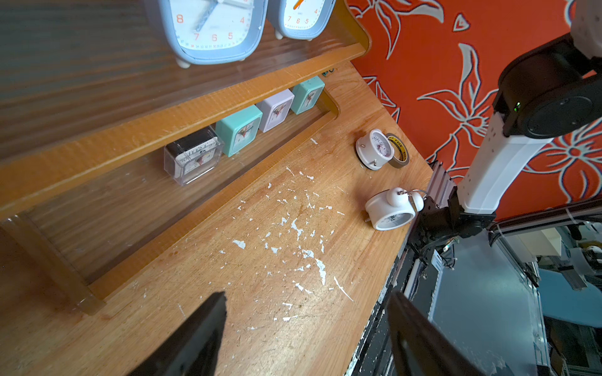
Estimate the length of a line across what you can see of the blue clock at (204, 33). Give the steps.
Actual size ≈ 8.6 cm
Edges: (159, 33), (261, 33)
Apparent size = 261 − 159 = 102 px
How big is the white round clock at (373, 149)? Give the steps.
Actual size ≈ 7.6 cm
Edges: (365, 135), (383, 164)
Apparent size = √((383 − 365)² + (164 − 135)²) = 34 px
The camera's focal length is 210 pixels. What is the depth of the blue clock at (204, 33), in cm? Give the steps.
Distance = focal length × actual size / apparent size = 210 × 8.6 / 102 = 17.7 cm
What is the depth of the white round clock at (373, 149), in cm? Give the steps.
Distance = focal length × actual size / apparent size = 210 × 7.6 / 34 = 46.9 cm
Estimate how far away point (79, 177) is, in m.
0.114
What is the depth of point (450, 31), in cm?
59.3
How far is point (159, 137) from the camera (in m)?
0.141
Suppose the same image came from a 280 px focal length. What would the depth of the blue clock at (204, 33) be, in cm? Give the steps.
Distance = focal length × actual size / apparent size = 280 × 8.6 / 102 = 23.6 cm
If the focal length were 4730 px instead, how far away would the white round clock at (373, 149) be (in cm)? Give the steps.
Distance = focal length × actual size / apparent size = 4730 × 7.6 / 34 = 1057.3 cm
